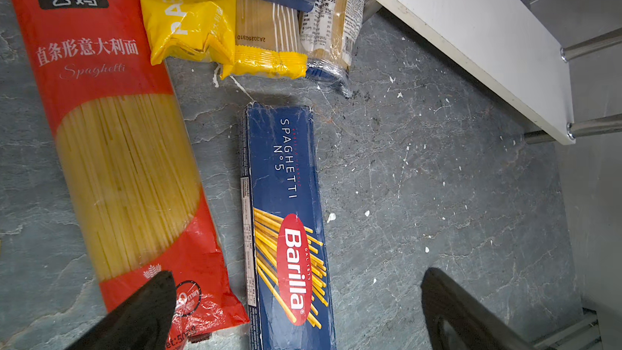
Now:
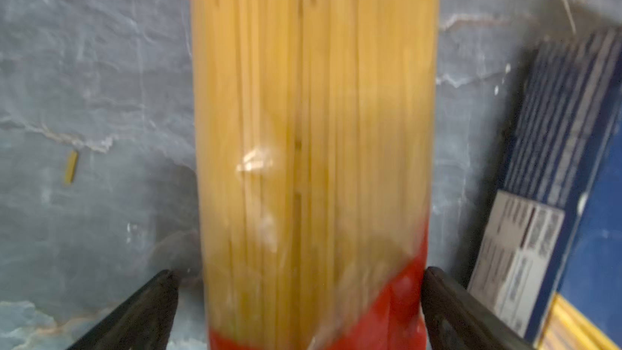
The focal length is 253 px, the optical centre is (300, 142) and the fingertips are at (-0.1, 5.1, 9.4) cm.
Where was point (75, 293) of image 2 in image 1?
[12, 319]
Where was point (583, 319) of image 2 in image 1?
[264, 212]
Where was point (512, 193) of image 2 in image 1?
[242, 177]
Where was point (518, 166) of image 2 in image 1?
[240, 165]
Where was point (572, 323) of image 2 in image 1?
[261, 215]
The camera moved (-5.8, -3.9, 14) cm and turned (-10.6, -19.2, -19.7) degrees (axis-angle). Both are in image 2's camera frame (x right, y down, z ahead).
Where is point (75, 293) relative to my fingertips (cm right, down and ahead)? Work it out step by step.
Match in image 1: (12, 319)
Lens distortion: small
Without the rotation = (12, 319) rotated by (10.6, 19.2, 19.7) degrees = (146, 163)
Disparity in y = 163 - 293 = -130 px
Pixels from centre = 163 - 142 = 21 px
Depth = (focal length × move down - pixels from centre × move ahead) / disparity = (253 × (-3.9) - 21 × 14) / (-130) = (-986.7 - 294) / (-130) = -1280.7 / (-130) = 9.9 cm
Right of the camera ≈ -8.7 cm
Down from the camera ≈ 5.5 cm
From the fingertips = (right, down, depth) - fingertips = (-8.7, 5.5, 9.9) - (-0.1, 5.1, 9.4) = (-8.6, 0.4, 0.5) cm
Is that point where the fingertips would close? no
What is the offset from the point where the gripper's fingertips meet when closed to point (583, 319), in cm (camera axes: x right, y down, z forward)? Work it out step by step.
Match in image 1: (264, 212)
Lens distortion: small
Without the rotation = (264, 212) rotated by (10.6, 19.2, 19.7) degrees = (335, 163)
Disparity in x = 335 - 583 = -248 px
Pixels from centre = 335 - 300 = 35 px
Depth = (focal length × move right - pixels from centre × move ahead) / disparity = (253 × (-5.8) - 35 × 14) / (-248) = (-1467.4 - 490) / (-248) = -1957.4 / (-248) = 7.9 cm
Right of the camera ≈ 8.8 cm
Down from the camera ≈ 5.2 cm
From the fingertips = (right, down, depth) - fingertips = (8.8, 5.2, 7.9) - (-0.1, 5.1, 9.4) = (8.9, 0.1, -1.5) cm
Is that point where the fingertips would close? no
